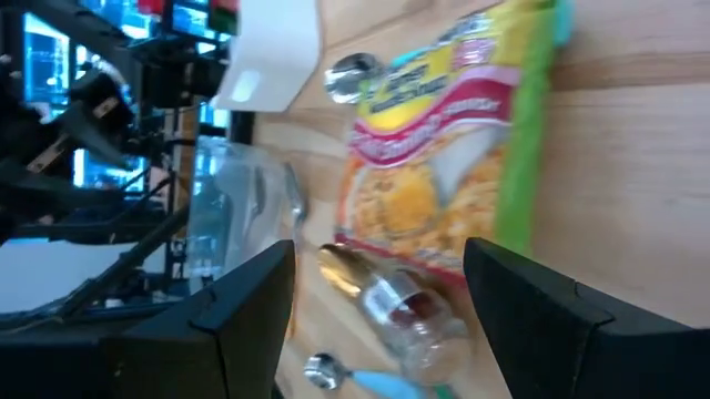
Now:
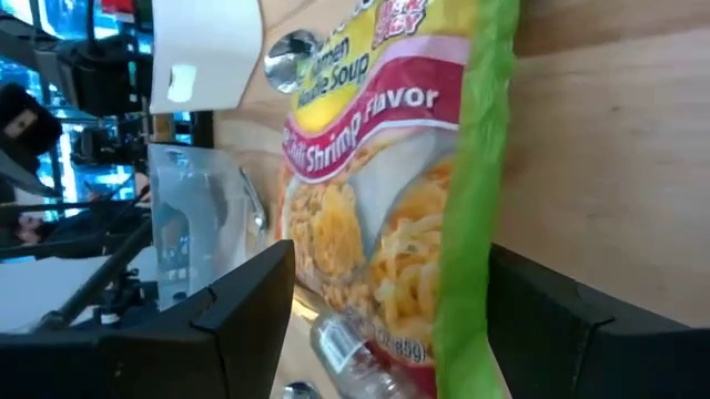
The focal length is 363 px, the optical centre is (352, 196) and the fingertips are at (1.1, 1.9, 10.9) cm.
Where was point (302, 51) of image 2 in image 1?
[365, 70]
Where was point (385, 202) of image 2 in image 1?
[457, 173]
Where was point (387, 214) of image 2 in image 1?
[458, 180]
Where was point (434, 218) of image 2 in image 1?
[492, 183]
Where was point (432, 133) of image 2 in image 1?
[494, 128]
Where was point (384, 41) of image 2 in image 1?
[462, 67]
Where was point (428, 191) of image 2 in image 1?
[488, 165]
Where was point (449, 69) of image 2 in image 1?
[507, 87]
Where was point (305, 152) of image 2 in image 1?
[379, 146]
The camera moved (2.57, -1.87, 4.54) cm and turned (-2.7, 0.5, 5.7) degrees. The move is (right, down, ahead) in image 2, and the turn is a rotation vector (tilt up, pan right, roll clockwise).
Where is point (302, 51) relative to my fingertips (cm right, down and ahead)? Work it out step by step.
In image 1: (365, 70)
Lens distortion: small
With the camera's turn undone = (365, 70) rotated by (2.7, -0.5, -5.7) degrees = (348, 50)
Shift in x = 348 - 302 = 46 px
Pixels from centre = 348 - 352 = -4 px
Depth = (focal length * move right - pixels from centre * move ahead) / shift = (363 * 2.57 - (-4) * 4.54) / 46 = (932.91 - (-18.16)) / 46 = 951.07 / 46 = 20.7 cm
Right of the camera = (x - centre x) * depth / focal length = (302 - 352) * 20.7 / 363 = -2.9 cm
Down from the camera = (y - centre y) * depth / focal length = (51 - 196) * 20.7 / 363 = -8.3 cm
Offset = (right, down, depth) - fingertips = (-2.9, -8.3, 20.7) - (1.1, 1.9, 10.9) = (-4.0, -10.2, 9.8) cm
Between the fingers? no
